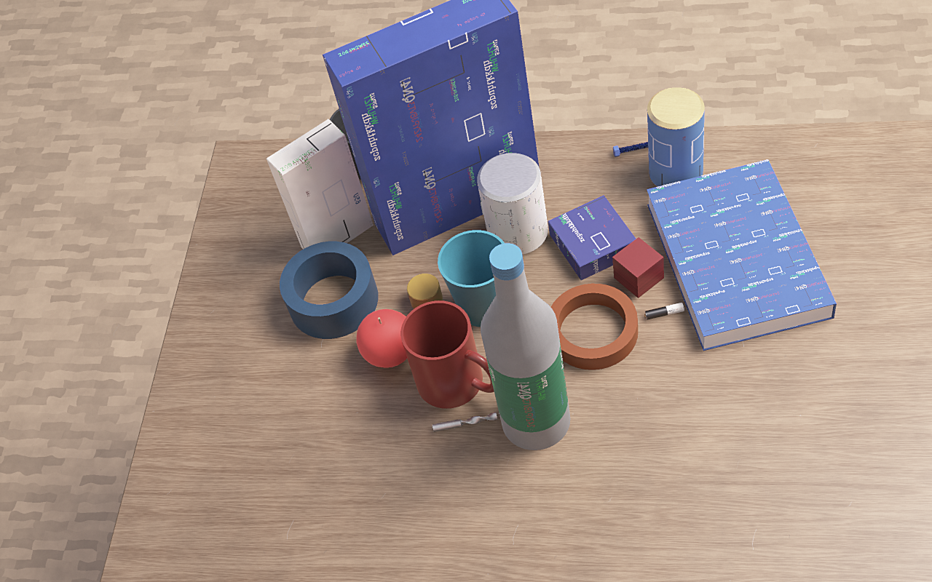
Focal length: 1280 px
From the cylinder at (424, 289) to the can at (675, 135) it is 0.3 m.
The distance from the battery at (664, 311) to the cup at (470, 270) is 0.2 m.
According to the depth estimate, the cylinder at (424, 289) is 1.5 m from the camera.
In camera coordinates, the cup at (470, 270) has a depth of 1.5 m.
